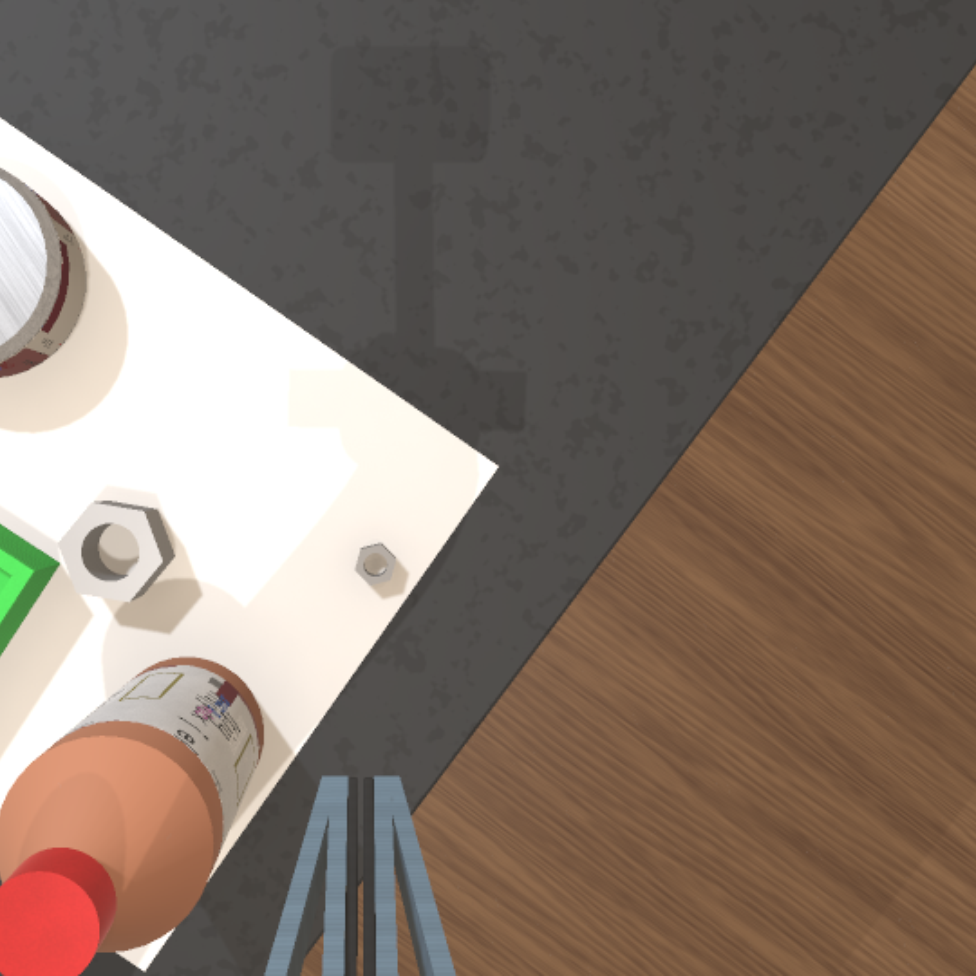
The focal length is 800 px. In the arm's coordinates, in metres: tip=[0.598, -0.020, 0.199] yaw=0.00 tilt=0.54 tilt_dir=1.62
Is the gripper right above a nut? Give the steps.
Nut: pixel (366, 573)
Where the gripper would land: (377, 562)
Error right in the image ≈ -0.005 m
Error up in the image ≈ -0.004 m
Image right, in the arm's axes = (cos(yaw), sin(yaw)) = (cos(0.00), sin(0.00)) = (1.000, 0.000)
Image up, in the arm's axes = (-sin(yaw), cos(yaw)) = (0.000, 1.000)
Move = error right × image right + error up × image up = -0.005 × (1.000, 0.000) + (-0.004) × (0.000, 1.000) = (-0.005, -0.004) m
New position = tip + move = (0.598, -0.020) + (-0.005, -0.004) = (0.593, -0.024) m
Distance to move = √((-0.005)² + (-0.004)²) = 0.006 m
Lined up (within 0.02 m)? 0.006 < 0.02, so yes
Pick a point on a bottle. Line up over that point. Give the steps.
Bottle: pixel (122, 819)
Where the gripper would land: (377, 562)
Error right in the image ≈ -0.071 m
Error up in the image ≈ -0.060 m
Image right, in the arm's axes = (cos(yaw), sin(yaw)) = (cos(0.00), sin(0.00)) = (1.000, 0.000)
Image up, in the arm's axes = (-sin(yaw), cos(yaw)) = (0.000, 1.000)
Move = error right × image right + error up × image up = -0.071 × (1.000, 0.000) + (-0.060) × (0.000, 1.000) = (-0.071, -0.060) m
New position = tip + move = (0.598, -0.020) + (-0.071, -0.060) = (0.527, -0.080) m
Distance to move = √((-0.071)² + (-0.060)²) = 0.093 m
Already lined up (within 0.02 m)? 0.093 ≥ 0.02, so no
